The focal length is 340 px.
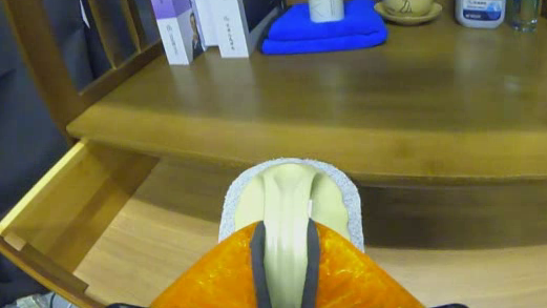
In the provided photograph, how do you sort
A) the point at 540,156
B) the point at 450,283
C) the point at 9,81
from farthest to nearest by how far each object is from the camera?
the point at 9,81 → the point at 450,283 → the point at 540,156

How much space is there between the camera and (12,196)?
72.3 centimetres

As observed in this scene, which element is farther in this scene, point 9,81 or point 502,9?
point 9,81

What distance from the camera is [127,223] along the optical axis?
338 mm

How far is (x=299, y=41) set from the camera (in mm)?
349

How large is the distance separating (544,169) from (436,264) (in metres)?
0.13

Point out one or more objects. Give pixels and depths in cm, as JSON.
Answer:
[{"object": "folded blue cloth", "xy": [328, 29], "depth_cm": 34.0}, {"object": "wooden drawer", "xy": [517, 292], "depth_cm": 21.0}]

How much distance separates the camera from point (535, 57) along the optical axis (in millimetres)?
269

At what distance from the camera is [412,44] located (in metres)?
0.34

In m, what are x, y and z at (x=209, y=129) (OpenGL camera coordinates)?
(-0.051, 0.021, -0.270)

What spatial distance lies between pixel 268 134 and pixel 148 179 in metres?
0.20

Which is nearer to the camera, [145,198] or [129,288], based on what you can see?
[129,288]

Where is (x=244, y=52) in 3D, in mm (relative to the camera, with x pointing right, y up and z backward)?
(-34, 128, -364)

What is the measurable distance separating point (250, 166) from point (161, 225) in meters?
0.16

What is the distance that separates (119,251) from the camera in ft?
1.02

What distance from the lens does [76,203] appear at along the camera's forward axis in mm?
296

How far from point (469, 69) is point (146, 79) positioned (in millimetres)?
340

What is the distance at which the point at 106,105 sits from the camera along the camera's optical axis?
1.069ft
